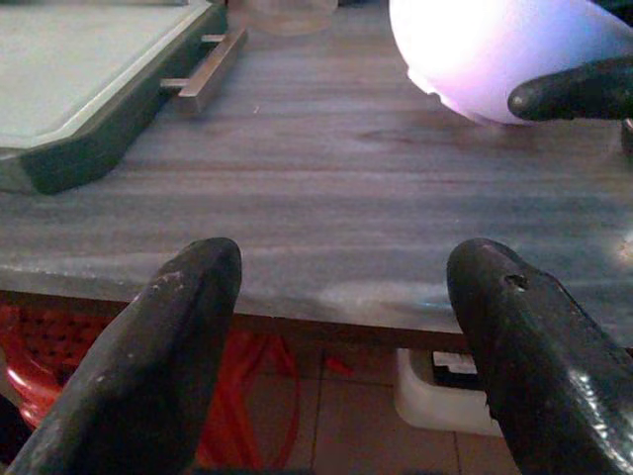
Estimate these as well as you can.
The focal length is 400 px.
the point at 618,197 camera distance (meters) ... 0.190
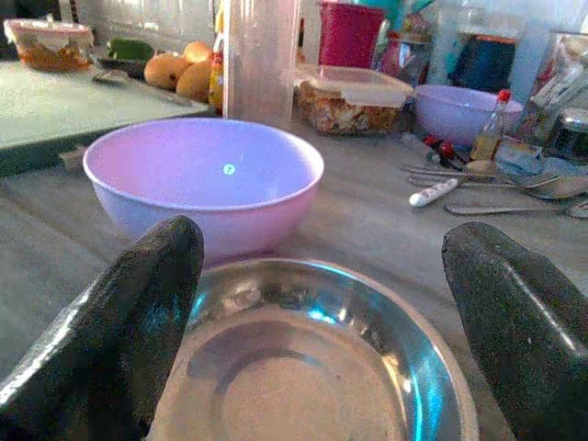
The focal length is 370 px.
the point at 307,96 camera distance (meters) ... 0.472
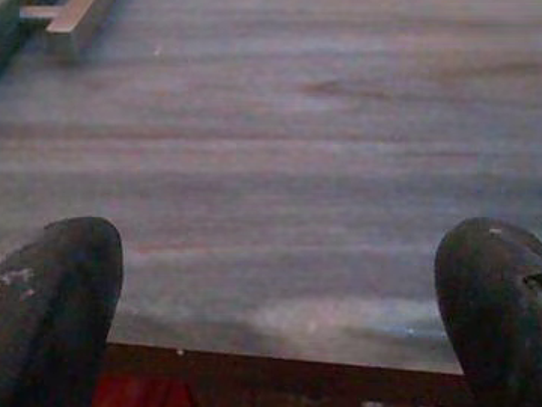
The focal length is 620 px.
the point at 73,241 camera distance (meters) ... 0.084
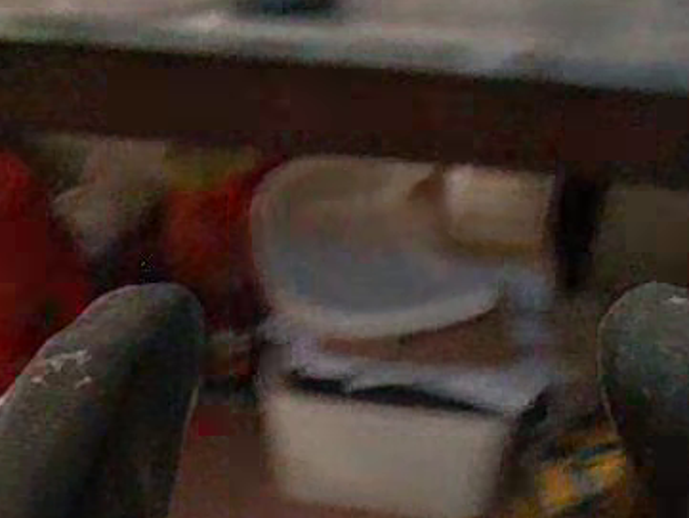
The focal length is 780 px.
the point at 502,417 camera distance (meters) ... 0.877
